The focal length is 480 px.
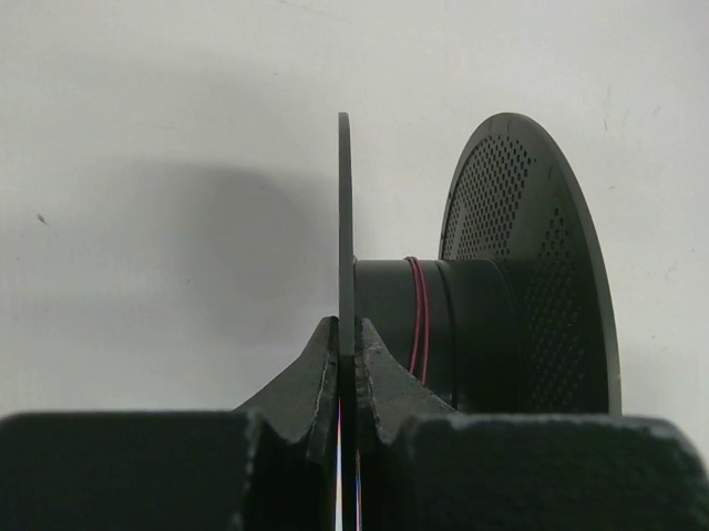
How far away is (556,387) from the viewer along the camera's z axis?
140 mm

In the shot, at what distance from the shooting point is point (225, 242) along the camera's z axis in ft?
1.063

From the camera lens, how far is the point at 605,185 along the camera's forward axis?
512 mm

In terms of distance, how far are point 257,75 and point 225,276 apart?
0.473 ft

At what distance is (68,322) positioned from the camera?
27.9 cm

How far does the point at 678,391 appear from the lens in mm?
546

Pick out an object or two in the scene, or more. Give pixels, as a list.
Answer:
- thin red cable (419, 321)

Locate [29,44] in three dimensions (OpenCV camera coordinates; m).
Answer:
(-0.190, -0.129, 0.279)

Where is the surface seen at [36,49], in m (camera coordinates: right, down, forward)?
(-0.187, -0.127, 0.281)

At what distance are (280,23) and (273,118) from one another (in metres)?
0.073

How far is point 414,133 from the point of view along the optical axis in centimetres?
40.2

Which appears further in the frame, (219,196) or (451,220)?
(219,196)

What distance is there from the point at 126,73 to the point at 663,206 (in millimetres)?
570

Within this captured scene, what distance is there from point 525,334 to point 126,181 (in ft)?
0.831

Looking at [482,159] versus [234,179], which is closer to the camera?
[482,159]

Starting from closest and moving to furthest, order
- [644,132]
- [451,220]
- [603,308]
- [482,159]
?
[603,308]
[482,159]
[451,220]
[644,132]

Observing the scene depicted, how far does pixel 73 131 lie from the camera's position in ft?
0.941

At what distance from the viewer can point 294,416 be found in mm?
75
